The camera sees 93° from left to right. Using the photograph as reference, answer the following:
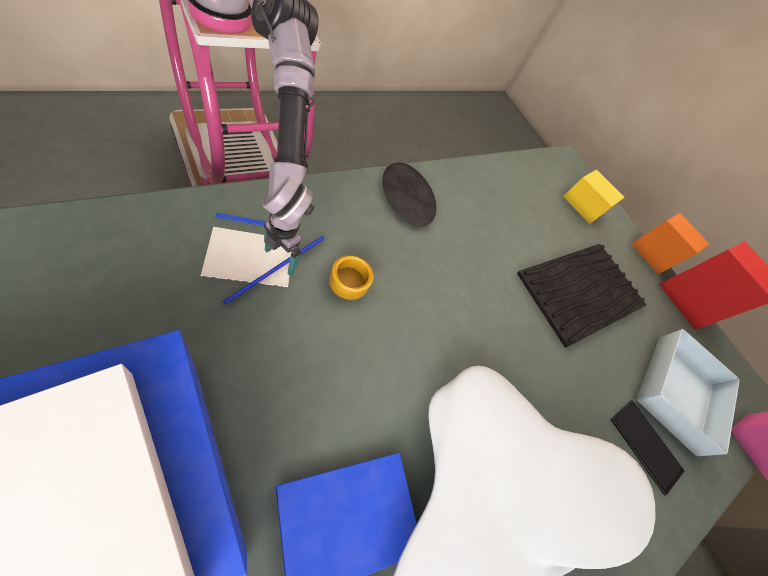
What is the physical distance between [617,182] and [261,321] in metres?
3.084

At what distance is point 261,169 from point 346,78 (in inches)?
52.59

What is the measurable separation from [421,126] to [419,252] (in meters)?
2.018

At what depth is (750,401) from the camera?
1.373 metres

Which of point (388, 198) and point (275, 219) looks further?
point (388, 198)

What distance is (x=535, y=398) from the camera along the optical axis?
1078 mm

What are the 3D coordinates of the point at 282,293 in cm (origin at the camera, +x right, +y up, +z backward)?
(-27.5, -1.5, -98.2)

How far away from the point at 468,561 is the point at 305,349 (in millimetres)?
572

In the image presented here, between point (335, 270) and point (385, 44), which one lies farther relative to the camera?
point (385, 44)

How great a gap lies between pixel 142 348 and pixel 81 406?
0.420 ft

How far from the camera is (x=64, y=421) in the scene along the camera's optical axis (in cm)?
49.1

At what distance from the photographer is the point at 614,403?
1163 millimetres

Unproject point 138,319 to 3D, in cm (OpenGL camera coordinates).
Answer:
(-56.9, -7.3, -83.9)

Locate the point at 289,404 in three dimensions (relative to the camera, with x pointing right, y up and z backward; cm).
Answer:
(-22.3, -27.5, -85.5)

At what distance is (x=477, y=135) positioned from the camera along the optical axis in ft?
9.973

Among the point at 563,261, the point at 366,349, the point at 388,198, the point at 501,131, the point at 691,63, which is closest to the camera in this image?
the point at 366,349

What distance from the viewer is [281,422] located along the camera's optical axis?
0.832 meters

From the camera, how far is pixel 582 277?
1.358 meters

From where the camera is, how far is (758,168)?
220.3 cm

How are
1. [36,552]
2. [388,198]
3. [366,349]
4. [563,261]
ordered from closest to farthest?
[36,552] → [366,349] → [388,198] → [563,261]

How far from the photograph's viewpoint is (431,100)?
10.075 feet

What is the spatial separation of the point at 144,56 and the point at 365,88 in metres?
1.464

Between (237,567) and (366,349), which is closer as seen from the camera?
(237,567)
